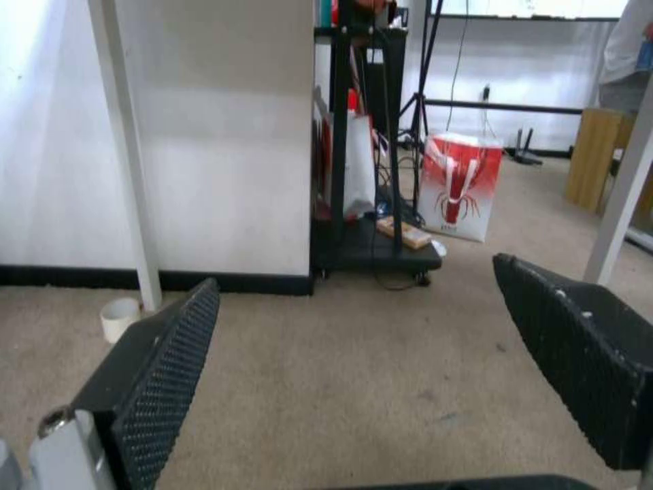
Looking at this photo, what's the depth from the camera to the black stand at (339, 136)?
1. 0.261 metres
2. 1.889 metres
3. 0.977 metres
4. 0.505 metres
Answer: 3.
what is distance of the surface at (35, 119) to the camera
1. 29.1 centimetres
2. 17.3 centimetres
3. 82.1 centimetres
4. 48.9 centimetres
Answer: 3.
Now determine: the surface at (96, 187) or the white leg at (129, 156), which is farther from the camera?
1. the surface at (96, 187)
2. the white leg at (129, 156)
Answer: 1.
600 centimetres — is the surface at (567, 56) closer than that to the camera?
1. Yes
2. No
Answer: 1.
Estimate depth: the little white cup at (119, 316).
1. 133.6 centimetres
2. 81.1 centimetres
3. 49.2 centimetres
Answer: 2.
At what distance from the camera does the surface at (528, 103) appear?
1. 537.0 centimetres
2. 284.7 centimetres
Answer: 2.
